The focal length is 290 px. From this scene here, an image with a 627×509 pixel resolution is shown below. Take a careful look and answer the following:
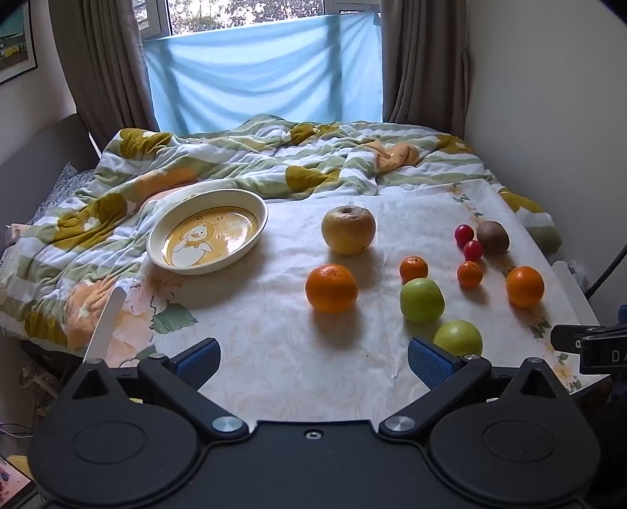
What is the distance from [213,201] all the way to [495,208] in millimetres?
501

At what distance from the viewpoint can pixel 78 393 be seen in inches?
2.51

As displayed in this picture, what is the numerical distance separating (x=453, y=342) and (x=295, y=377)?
6.12 inches

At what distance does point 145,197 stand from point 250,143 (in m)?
0.455

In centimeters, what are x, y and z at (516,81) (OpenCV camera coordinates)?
(77.1, -73.1, 72.1)

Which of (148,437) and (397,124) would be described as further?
(397,124)

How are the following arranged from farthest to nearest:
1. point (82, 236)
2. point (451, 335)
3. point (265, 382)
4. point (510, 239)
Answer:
1. point (82, 236)
2. point (510, 239)
3. point (265, 382)
4. point (451, 335)

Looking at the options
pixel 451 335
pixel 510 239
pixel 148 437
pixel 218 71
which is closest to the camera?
pixel 148 437

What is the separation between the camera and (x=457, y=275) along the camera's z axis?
0.354m

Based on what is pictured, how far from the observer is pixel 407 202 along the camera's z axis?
0.472m

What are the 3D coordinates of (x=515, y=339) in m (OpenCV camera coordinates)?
(0.237, 0.077, 0.278)

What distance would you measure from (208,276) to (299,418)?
22.5 centimetres

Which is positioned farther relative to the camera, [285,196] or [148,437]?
[285,196]

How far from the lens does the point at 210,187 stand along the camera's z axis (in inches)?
31.86

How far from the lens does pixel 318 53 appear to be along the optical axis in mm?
1188

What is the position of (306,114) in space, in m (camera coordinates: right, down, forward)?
(-0.040, -0.870, 1.428)

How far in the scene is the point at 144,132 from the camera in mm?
961

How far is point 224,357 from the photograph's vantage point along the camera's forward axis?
0.967 feet

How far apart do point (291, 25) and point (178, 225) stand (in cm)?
132.0

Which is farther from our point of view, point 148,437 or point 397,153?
point 397,153

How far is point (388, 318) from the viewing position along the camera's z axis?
31.7cm

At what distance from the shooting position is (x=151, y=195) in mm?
867

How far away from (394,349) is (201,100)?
5.299ft
